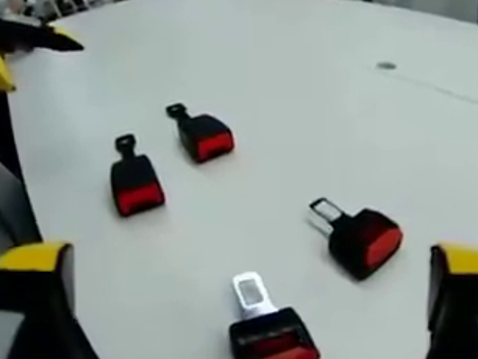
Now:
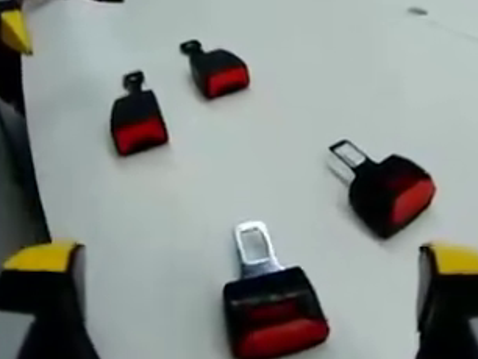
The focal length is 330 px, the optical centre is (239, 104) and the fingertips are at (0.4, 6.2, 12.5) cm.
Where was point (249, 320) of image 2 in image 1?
[253, 353]
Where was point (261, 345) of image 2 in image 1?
out of view
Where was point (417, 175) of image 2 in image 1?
[387, 225]
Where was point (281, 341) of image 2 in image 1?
out of view
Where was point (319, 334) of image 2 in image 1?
out of view
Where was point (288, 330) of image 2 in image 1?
[285, 358]
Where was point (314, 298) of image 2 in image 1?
[305, 331]
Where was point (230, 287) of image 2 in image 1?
[235, 327]
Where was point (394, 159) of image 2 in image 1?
[366, 213]
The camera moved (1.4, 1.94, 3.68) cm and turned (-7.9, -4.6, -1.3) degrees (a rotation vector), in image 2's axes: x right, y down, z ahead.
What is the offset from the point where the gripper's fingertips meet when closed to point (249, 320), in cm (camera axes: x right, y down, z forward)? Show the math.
In image 1: (253, 353)
Lens distortion: too large to triangulate
Depth by eye: about 13.9 cm
Right of the camera: about 0.5 cm
Down from the camera: about 10.8 cm
Offset = (right, down, depth) - fingertips = (0.5, 10.8, 13.9) - (0.4, 6.2, 12.5) = (0.1, 4.6, 1.4) cm
Is that point where the fingertips would close? no
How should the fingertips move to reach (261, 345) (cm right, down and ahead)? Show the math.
In image 1: out of view, so can't triangulate
Depth by eye: about 13.1 cm
Right of the camera: about 1.1 cm
Down from the camera: about 12.0 cm
Offset = (right, down, depth) - fingertips = (1.1, 12.0, 13.1) - (0.4, 6.2, 12.5) = (0.7, 5.8, 0.6) cm
Is that point where the fingertips would close? no
